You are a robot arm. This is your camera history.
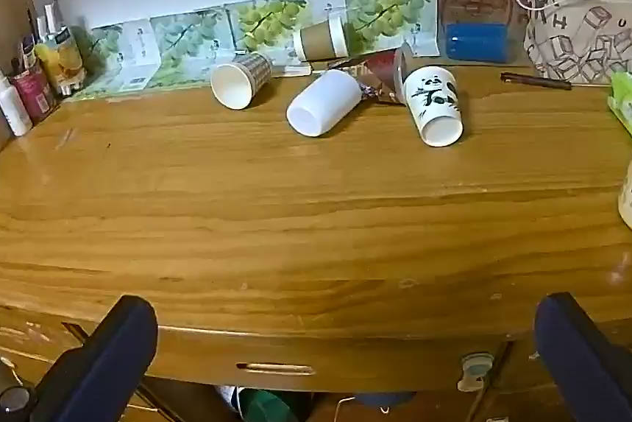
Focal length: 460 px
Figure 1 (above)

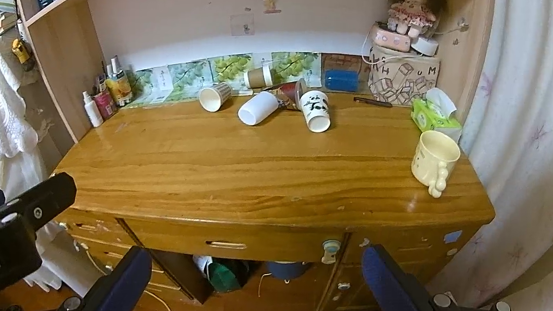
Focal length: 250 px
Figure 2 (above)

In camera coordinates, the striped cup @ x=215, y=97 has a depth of 0.657 metres.
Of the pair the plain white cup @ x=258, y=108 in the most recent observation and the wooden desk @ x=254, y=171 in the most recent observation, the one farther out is the plain white cup.
